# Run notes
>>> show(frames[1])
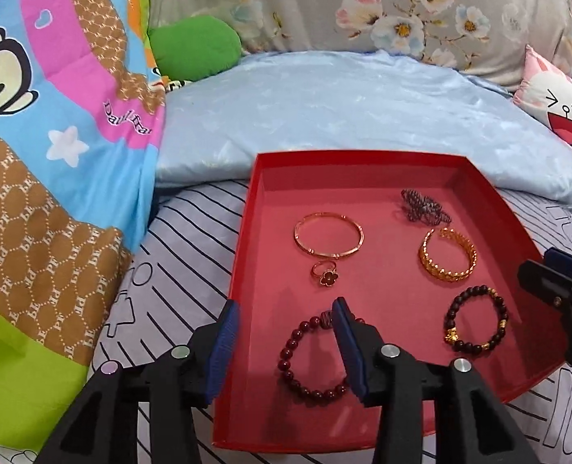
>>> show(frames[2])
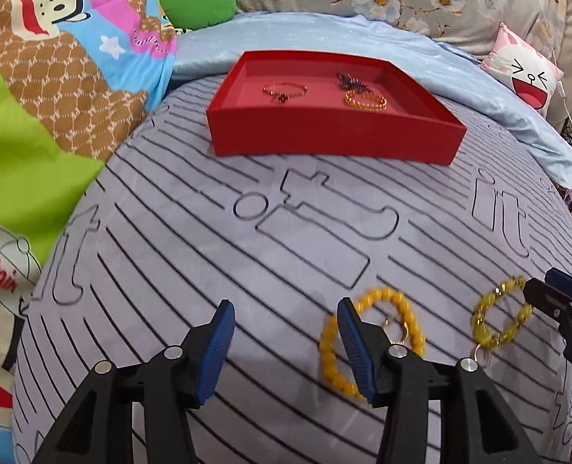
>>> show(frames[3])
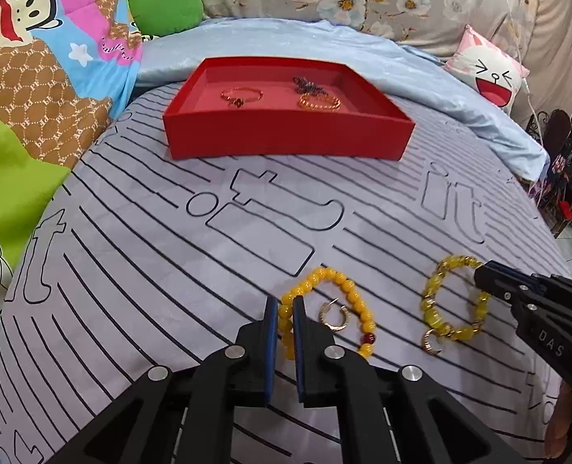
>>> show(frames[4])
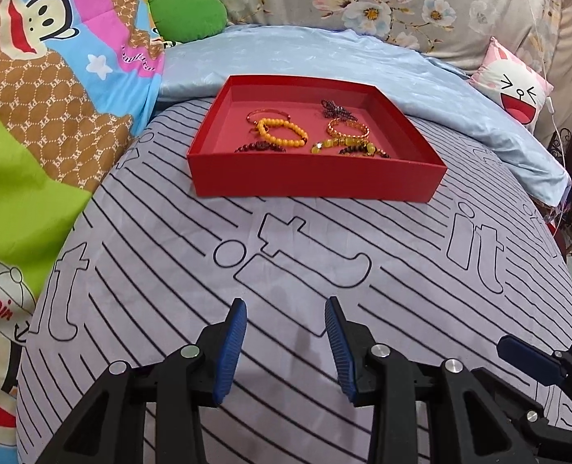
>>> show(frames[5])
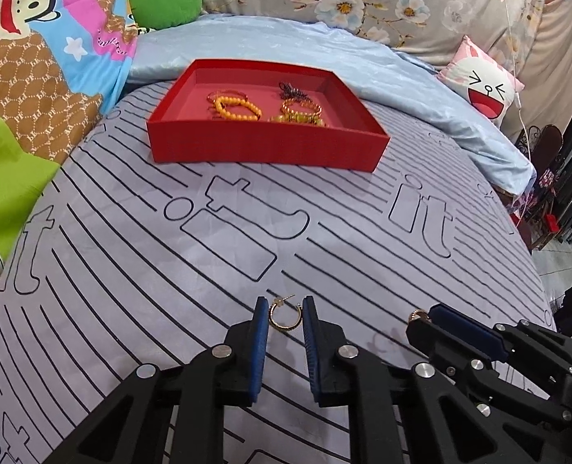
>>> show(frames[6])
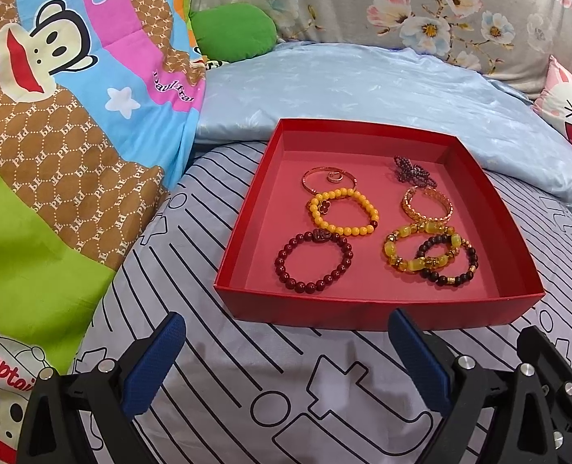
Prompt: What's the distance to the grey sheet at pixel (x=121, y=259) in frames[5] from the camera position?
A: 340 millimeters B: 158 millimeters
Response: B

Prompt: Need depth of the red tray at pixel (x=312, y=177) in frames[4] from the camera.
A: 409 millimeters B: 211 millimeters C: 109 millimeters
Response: B

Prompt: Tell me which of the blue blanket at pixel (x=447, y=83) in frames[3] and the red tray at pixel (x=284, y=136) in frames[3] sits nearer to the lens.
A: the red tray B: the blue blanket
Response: A

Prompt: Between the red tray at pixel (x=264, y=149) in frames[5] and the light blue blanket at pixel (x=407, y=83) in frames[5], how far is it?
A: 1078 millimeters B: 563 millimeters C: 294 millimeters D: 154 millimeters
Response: B

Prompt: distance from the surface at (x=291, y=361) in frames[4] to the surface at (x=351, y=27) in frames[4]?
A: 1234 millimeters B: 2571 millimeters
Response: A

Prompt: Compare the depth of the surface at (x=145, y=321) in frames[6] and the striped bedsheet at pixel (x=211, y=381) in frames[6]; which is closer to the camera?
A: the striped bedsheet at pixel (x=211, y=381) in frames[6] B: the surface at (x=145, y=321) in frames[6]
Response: A

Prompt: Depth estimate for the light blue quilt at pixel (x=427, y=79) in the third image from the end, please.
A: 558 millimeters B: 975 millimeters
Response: A

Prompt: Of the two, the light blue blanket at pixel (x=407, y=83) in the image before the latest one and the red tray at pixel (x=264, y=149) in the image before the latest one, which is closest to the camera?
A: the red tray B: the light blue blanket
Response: A

